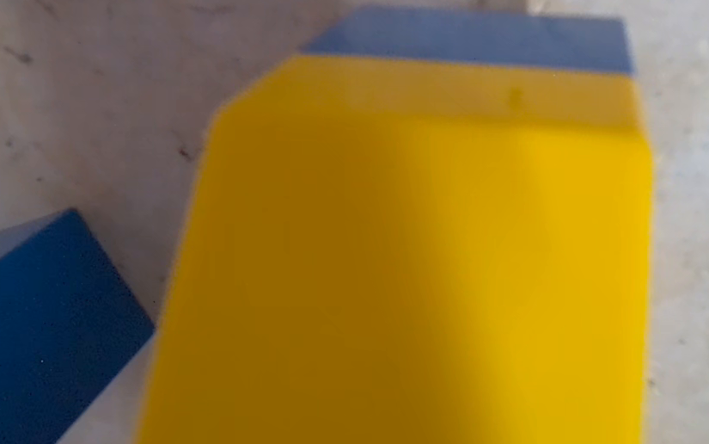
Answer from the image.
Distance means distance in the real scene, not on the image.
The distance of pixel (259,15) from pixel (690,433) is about 11 cm.
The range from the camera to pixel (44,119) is 12 cm.
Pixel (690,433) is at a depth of 11 cm.
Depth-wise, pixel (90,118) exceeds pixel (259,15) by 2 cm.
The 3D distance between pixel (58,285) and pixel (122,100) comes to 4 cm.
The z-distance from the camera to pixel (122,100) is 11 cm.
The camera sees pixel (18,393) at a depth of 12 cm.
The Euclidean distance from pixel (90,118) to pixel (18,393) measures 5 cm.
